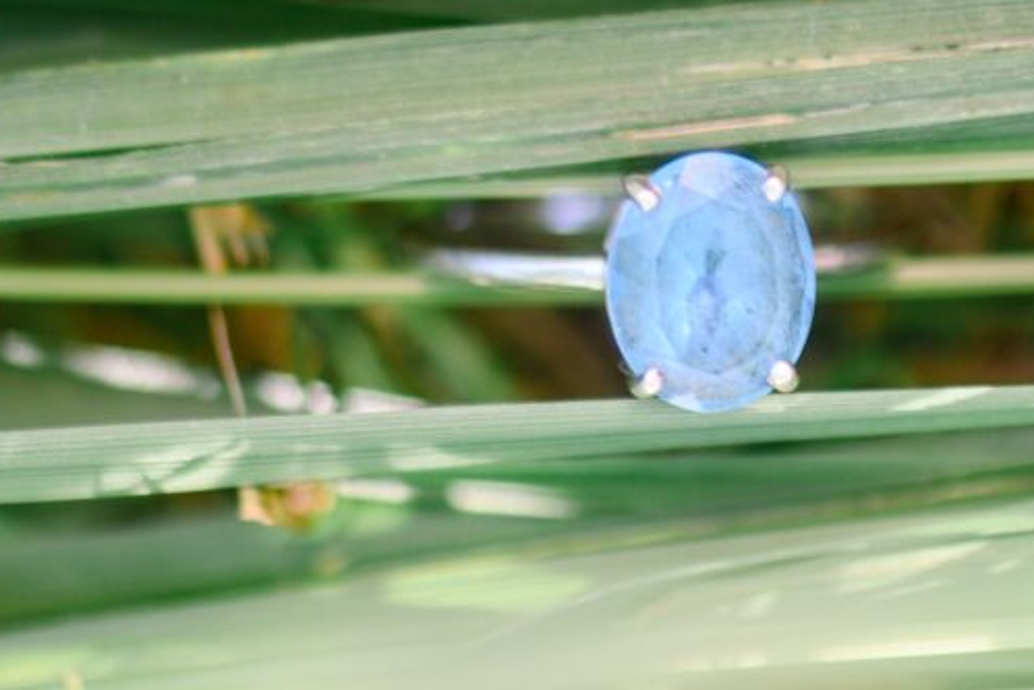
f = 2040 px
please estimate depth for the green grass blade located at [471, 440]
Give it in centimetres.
The camera is 8.2 centimetres from the green grass blade located at [471, 440].
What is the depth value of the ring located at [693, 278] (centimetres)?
Close to 8.4 centimetres.
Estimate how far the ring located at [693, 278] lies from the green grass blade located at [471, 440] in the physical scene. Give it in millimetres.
About 11 millimetres apart.
